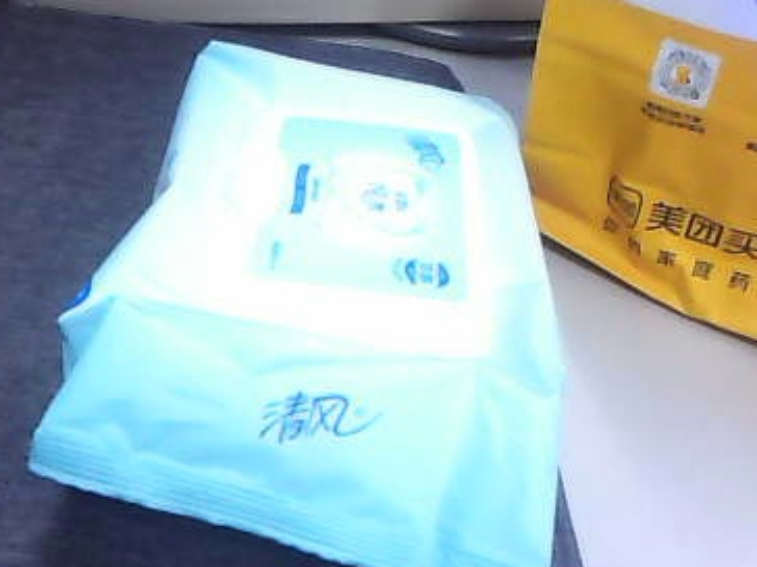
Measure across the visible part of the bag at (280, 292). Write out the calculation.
Real size: about 11.8 cm
Edges: (120, 245), (560, 376)
Size in pixels = sqrt((560 - 120)^2 + (376 - 245)^2) = 459 px
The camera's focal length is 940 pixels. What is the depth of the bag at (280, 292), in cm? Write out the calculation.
Depth = focal length * real size / size in pixels = 940 * 11.8 / 459 = 24.2 cm
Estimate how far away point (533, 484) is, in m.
0.208
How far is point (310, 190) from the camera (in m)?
0.282
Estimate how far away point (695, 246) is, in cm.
34.7
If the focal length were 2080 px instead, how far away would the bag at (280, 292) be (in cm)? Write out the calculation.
Depth = focal length * real size / size in pixels = 2080 * 11.8 / 459 = 53.5 cm
